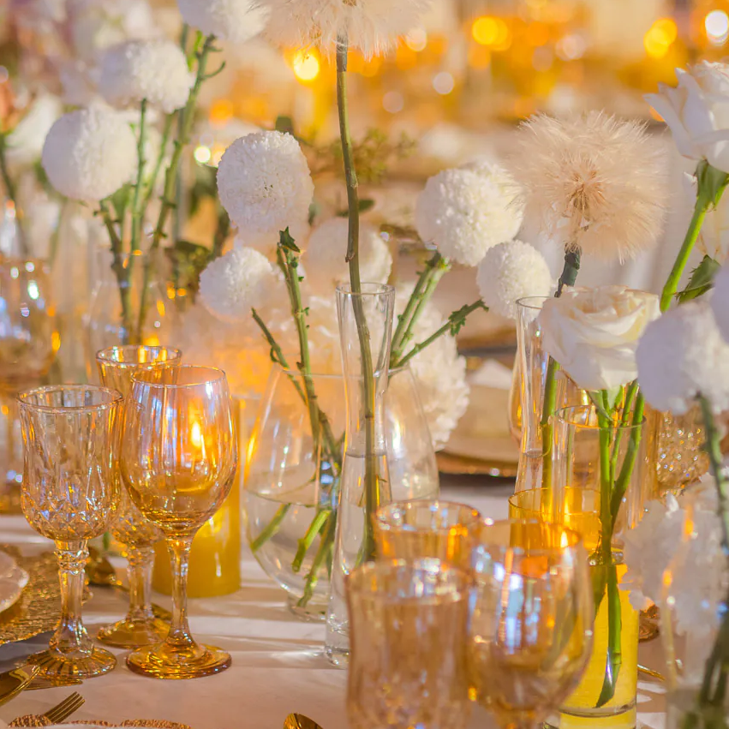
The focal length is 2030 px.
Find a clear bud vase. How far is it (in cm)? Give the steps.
Location: (361, 444)
Edge pixels: (341, 664), (373, 283)
Size in the image = sqrt((373 - 341)^2 + (664 - 283)^2) = 382 px
True size ≈ 22.4 cm
Depth = focal length * true size / size in the image = 2030 * 22.4 / 382 = 119.0 cm
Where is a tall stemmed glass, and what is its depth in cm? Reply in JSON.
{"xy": [524, 679], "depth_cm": 93.5}
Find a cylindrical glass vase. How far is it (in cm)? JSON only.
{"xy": [603, 530], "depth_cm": 108.3}
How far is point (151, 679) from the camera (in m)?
1.194
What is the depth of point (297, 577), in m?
1.301
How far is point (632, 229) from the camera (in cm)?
110.3
